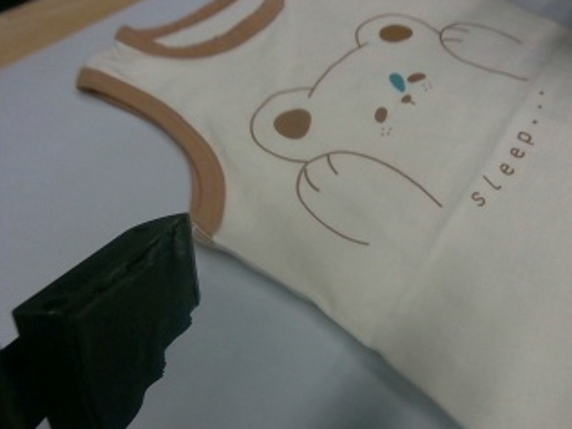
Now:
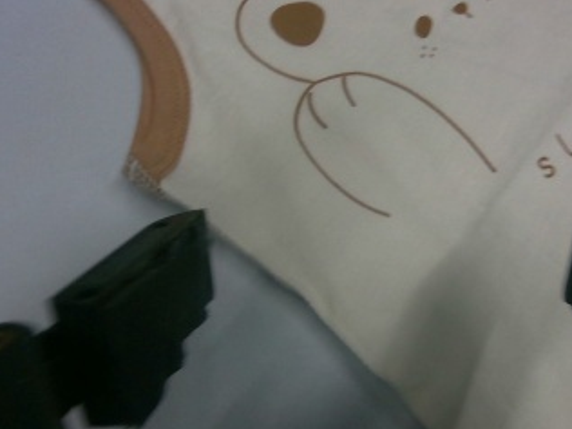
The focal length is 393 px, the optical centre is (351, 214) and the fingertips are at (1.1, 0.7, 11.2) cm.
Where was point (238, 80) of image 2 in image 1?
[255, 166]
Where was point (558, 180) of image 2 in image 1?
[488, 206]
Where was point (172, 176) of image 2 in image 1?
[219, 232]
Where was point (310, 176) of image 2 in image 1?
[311, 223]
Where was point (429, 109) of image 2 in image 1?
[390, 170]
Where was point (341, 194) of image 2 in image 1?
[333, 233]
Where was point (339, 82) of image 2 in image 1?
[325, 159]
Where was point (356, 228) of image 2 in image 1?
[345, 254]
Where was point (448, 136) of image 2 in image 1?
[405, 186]
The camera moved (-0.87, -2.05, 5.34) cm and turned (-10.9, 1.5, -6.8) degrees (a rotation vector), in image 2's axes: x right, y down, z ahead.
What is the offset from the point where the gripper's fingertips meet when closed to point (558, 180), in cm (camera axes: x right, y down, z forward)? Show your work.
Match in image 1: (488, 206)
Lens distortion: small
Without the rotation = (488, 206) rotated by (10.9, -1.5, 6.8) degrees = (483, 147)
Parallax in x = 483 − 558 = -75 px
Pixels from centre = 483 − 351 = 132 px
Depth = (focal length × move right − pixels from centre × move ahead) ÷ parallax = (393 × (-0.87) − 132 × 5.34) ÷ (-75) = (-341.91 − 704.88) ÷ (-75) = -1046.79 ÷ (-75) = 14.0 cm
Right of the camera = (x − centre x) × depth ÷ focal length = (558 − 351) × 14.0 ÷ 393 = 7.4 cm
Down from the camera = (y − centre y) × depth ÷ focal length = (180 − 214) × 14.0 ÷ 393 = -1.2 cm
Offset = (right, down, depth) − fingertips = (7.4, -1.2, 14.0) − (1.1, 0.7, 11.2) = (6.3, -1.9, 2.8) cm
Is that point where the fingertips would close? no
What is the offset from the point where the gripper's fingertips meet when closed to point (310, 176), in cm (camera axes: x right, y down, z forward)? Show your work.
Match in image 1: (311, 223)
Lens distortion: small
Without the rotation = (311, 223) rotated by (10.9, -1.5, 6.8) degrees = (304, 142)
Parallax in y = 142 − 176 = -34 px
Pixels from centre = 142 − 214 = -72 px
Depth = (focal length × move down − pixels from centre × move ahead) ÷ parallax = (393 × (-2.05) − (-72) × 5.34) ÷ (-34) = (-805.65 − (-384.48)) ÷ (-34) = -421.17 ÷ (-34) = 12.4 cm
Right of the camera = (x − centre x) × depth ÷ focal length = (310 − 351) × 12.4 ÷ 393 = -1.3 cm
Down from the camera = (y − centre y) × depth ÷ focal length = (176 − 214) × 12.4 ÷ 393 = -1.2 cm
Offset = (right, down, depth) − fingertips = (-1.3, -1.2, 12.4) − (1.1, 0.7, 11.2) = (-2.4, -1.9, 1.2) cm
Is that point where the fingertips would close? no
